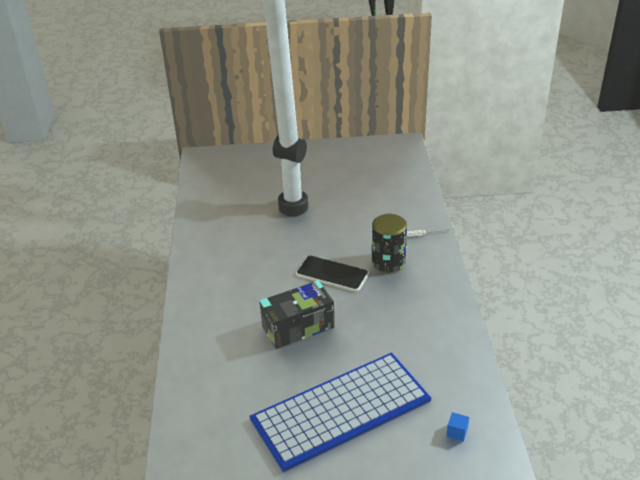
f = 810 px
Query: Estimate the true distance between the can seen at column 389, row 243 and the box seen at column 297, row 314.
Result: Approximately 0.27 meters.
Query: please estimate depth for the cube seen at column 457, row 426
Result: Approximately 1.38 meters.
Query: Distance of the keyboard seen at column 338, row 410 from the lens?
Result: Approximately 1.43 meters.
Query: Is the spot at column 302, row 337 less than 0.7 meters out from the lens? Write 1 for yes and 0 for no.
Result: 0
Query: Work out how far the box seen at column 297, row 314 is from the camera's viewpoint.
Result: Approximately 1.55 meters.
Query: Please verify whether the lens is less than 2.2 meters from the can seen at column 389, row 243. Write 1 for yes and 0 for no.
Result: 1
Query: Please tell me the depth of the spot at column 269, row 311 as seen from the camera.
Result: Approximately 1.55 meters.
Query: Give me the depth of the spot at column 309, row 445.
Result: Approximately 1.37 meters.
